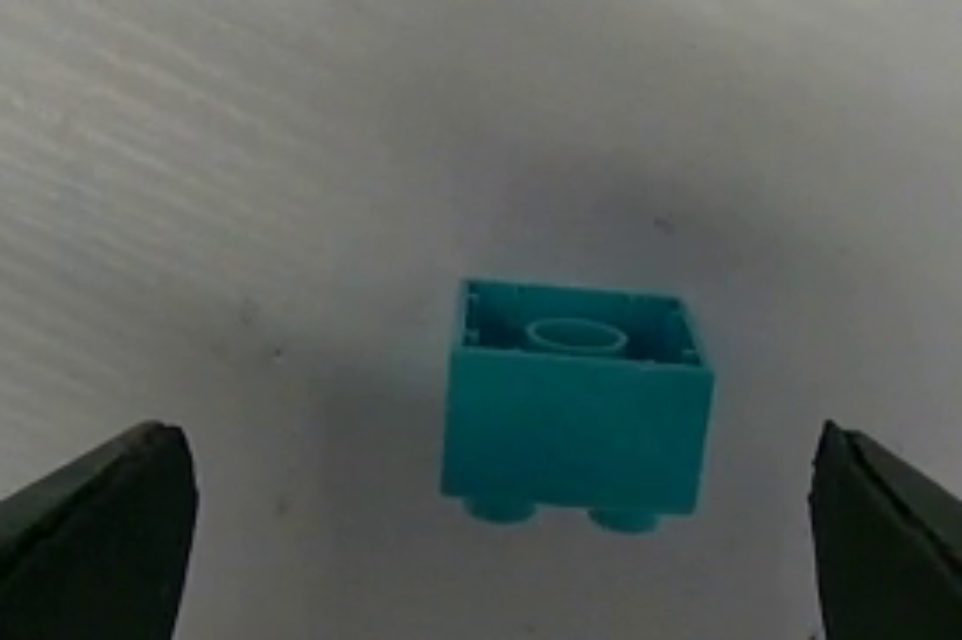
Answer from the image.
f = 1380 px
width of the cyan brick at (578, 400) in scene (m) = 0.032
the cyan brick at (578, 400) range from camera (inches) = 6.4
